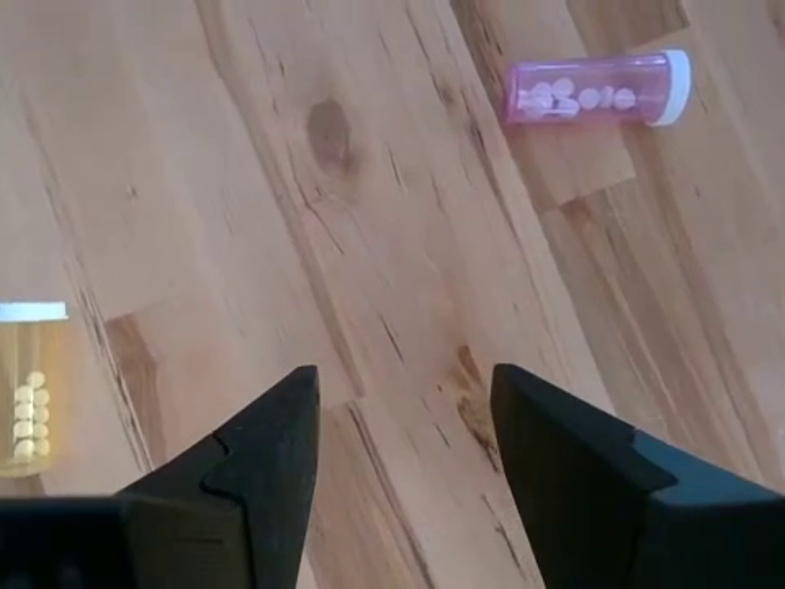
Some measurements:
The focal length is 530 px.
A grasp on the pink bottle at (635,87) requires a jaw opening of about 0.024 m.
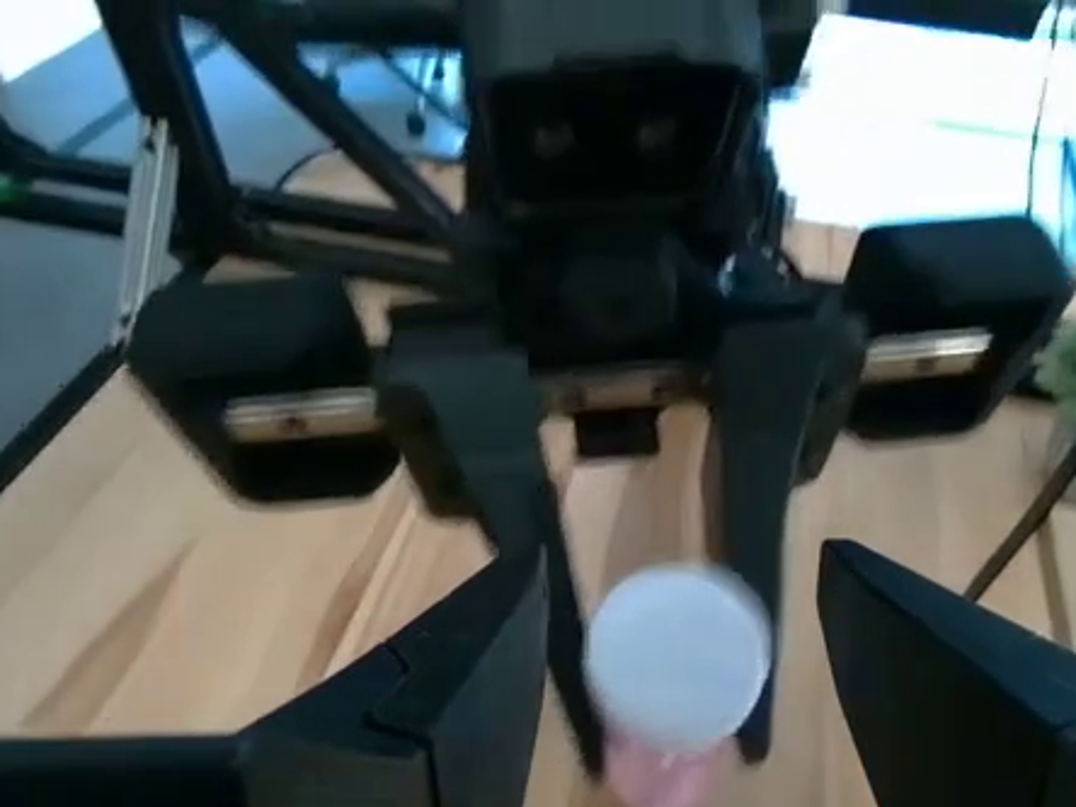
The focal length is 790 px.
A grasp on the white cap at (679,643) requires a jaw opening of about 0.026 m.
